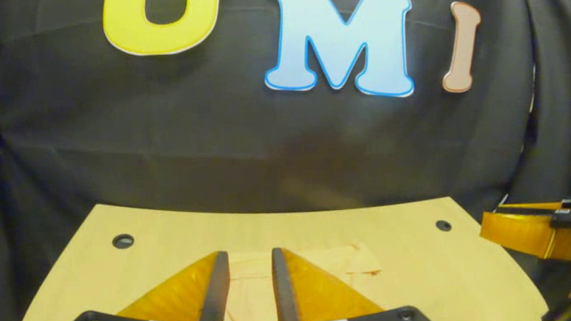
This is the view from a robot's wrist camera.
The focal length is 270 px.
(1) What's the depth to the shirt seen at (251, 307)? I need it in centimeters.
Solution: That's 43.6 centimeters.
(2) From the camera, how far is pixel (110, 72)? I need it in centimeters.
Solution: It's 54.4 centimeters away.
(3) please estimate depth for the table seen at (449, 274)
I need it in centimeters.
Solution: Close to 51.9 centimeters.
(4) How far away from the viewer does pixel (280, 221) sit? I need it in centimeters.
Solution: Approximately 72.9 centimeters.
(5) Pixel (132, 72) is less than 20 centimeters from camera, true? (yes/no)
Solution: no
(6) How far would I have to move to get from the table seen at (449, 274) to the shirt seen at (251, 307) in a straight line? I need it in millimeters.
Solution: Looks like 487 millimeters.
